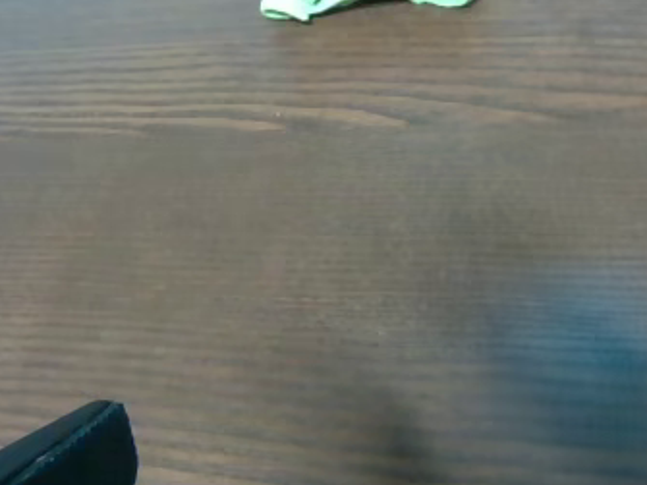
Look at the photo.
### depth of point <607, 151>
It's 271 mm away.

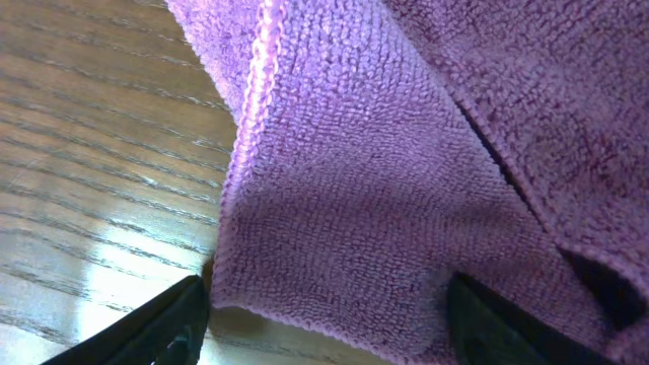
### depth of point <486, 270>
It's 92 mm away.

